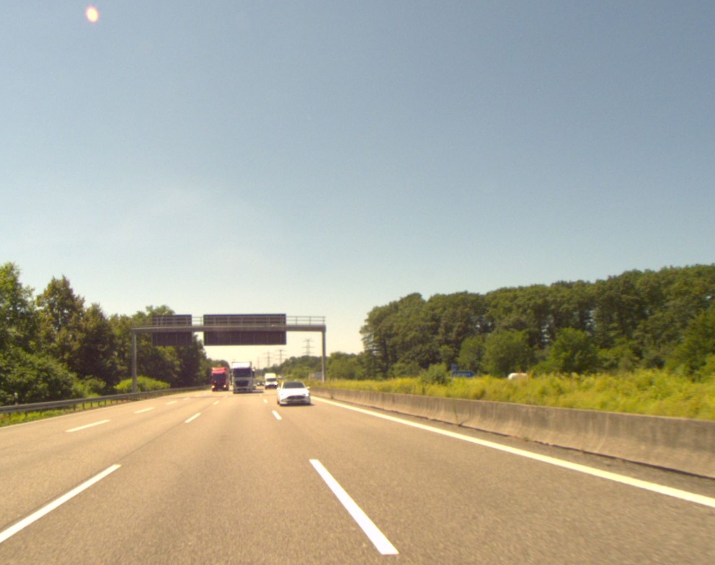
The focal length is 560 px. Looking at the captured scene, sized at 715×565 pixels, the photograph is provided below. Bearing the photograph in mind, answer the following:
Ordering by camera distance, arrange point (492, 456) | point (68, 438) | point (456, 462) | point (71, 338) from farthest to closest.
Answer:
point (71, 338), point (68, 438), point (492, 456), point (456, 462)

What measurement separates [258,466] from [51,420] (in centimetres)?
1996

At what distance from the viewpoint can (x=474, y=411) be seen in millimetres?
16306

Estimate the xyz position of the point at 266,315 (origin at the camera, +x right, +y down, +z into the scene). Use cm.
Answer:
(-1065, 355, 6261)

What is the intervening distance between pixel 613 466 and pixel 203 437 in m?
10.3

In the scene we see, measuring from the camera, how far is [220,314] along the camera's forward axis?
204 ft

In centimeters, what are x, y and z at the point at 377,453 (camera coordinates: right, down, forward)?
(36, 368, 1214)

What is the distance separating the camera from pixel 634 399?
12970mm

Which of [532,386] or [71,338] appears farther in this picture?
[71,338]

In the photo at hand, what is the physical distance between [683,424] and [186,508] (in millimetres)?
7825

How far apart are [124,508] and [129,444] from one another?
7.90 meters

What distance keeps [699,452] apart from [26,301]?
43.1 m

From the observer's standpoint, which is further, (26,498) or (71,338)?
(71,338)

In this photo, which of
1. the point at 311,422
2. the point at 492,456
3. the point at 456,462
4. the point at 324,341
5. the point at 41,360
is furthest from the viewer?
the point at 324,341

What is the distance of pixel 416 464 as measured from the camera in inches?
412

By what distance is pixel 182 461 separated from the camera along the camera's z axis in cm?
1077

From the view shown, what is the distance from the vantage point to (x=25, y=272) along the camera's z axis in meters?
40.9

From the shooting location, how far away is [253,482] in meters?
8.63

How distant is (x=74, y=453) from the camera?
1240cm

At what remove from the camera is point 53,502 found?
7026 millimetres

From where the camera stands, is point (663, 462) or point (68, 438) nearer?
point (663, 462)

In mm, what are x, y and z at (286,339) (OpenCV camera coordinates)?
(-8420, 6287, 63032)

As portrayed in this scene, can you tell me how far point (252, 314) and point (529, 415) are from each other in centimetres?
4808
